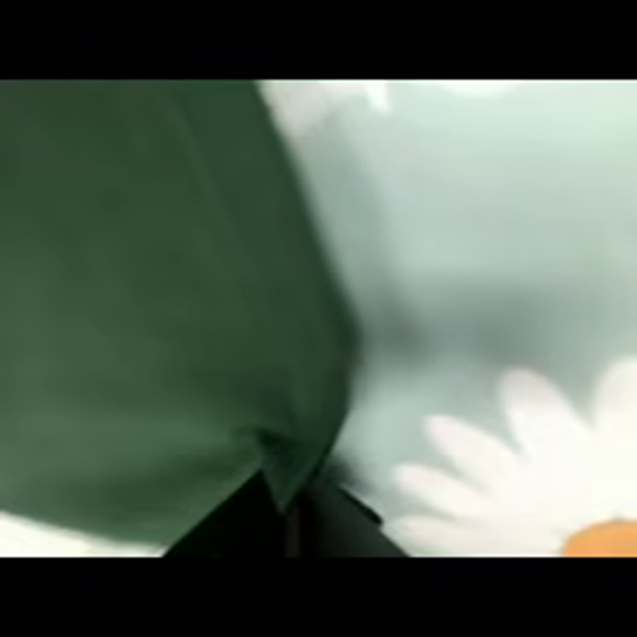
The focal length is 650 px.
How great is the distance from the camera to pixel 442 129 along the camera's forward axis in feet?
0.345

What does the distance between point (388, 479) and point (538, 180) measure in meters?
0.092

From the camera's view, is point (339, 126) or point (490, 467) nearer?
point (339, 126)

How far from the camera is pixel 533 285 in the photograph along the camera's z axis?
11.8 cm

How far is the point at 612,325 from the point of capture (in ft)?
0.383

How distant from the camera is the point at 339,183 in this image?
120mm

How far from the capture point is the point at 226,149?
12.4 centimetres

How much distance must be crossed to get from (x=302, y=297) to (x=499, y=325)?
4.1cm

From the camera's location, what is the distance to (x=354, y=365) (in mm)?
149

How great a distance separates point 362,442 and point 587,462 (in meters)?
0.052

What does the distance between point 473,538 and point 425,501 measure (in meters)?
0.017

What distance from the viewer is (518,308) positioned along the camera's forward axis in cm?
12.2

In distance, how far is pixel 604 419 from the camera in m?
0.131

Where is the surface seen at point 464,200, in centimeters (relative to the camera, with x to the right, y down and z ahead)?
(3.2, -2.7, 11.2)

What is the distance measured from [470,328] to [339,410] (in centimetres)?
4.3

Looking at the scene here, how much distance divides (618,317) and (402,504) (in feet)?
0.268

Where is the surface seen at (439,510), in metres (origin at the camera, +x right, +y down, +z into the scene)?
(0.043, 0.041, 0.171)

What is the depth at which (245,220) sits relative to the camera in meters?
0.133

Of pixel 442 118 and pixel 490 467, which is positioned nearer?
pixel 442 118

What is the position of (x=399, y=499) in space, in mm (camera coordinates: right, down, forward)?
(33, 39, 176)
